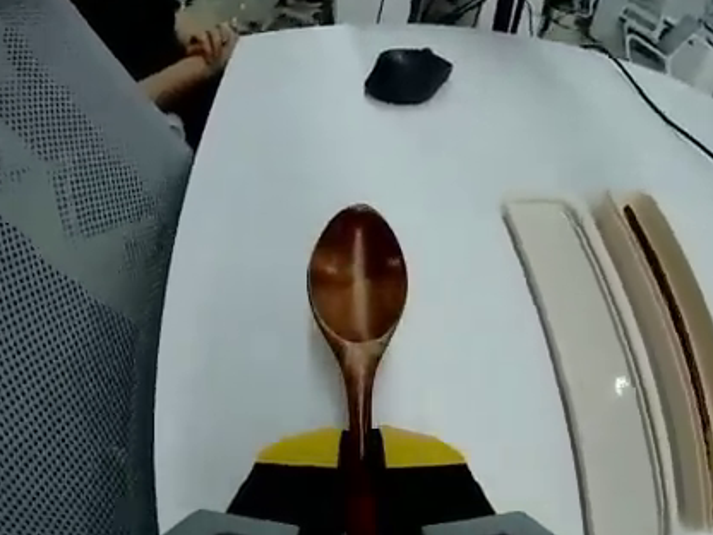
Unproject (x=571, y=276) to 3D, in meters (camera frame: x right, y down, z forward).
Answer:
(0.128, 0.006, 0.189)

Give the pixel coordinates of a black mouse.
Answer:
[408,74]

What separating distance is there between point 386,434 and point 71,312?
16.4 centimetres

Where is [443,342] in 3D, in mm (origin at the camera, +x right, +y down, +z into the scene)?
(42, 36, 170)

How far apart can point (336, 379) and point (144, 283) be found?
14.0cm

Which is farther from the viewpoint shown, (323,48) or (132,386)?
(323,48)

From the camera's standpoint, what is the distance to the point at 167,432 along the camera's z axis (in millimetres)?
141

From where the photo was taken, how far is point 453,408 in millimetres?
152

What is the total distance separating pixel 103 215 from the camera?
0.18 metres

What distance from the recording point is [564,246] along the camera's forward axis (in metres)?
0.20

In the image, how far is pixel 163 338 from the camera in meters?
0.17

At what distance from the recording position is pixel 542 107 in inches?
11.94

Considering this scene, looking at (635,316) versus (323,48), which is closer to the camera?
(635,316)

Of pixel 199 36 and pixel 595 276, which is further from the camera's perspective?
pixel 199 36

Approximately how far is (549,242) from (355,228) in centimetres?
13.2

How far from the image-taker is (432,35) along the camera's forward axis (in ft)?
1.32

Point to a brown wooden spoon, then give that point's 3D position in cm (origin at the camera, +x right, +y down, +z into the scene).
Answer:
[357,295], at (0.0, 1.1, 14.0)

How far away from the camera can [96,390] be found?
0.480 feet

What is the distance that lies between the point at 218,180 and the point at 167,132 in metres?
0.07

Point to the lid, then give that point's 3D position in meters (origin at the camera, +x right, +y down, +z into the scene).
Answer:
(583, 364), at (0.120, 0.051, 0.159)

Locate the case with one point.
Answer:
(677, 355)
